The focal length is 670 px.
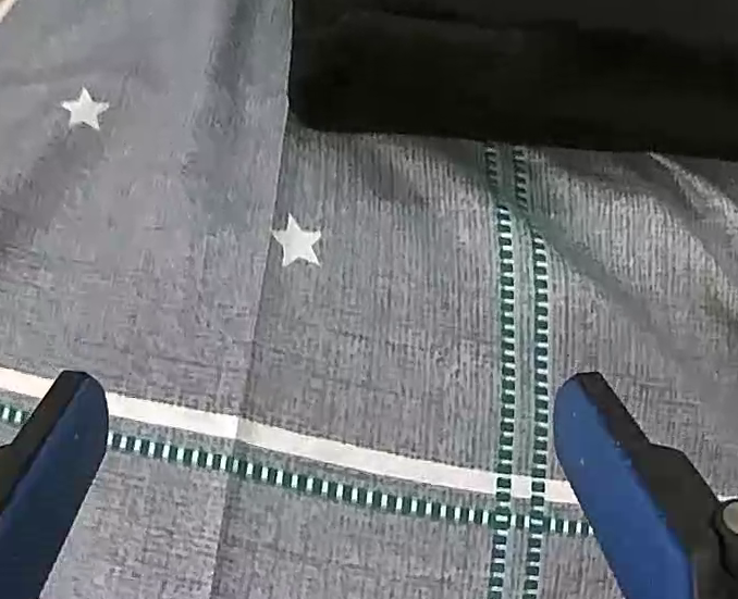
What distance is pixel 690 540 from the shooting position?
0.246 feet

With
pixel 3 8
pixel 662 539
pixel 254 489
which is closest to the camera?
pixel 662 539

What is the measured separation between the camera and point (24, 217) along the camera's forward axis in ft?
0.630

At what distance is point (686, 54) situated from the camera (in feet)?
0.616

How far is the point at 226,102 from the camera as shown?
0.724 feet

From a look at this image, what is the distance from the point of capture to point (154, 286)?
7.49 inches

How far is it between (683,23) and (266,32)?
156mm

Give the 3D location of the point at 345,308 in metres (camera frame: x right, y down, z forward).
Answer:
(-0.007, 0.003, 0.195)

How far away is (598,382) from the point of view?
113mm

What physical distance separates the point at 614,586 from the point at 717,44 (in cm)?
17.3

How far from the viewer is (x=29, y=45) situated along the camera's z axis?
9.15 inches

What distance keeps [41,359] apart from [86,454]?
8.7 cm

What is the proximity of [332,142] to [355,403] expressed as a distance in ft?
0.288

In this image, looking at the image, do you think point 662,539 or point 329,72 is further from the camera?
point 329,72

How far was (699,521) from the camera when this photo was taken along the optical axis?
3.07 inches

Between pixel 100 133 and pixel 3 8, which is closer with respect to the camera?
pixel 100 133

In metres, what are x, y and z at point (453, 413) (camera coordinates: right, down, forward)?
(0.024, 0.033, 0.188)

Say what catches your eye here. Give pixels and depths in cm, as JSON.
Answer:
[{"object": "bed", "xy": [115, 231], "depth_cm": 19.5}, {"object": "black pants", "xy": [538, 11], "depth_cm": 17.9}]
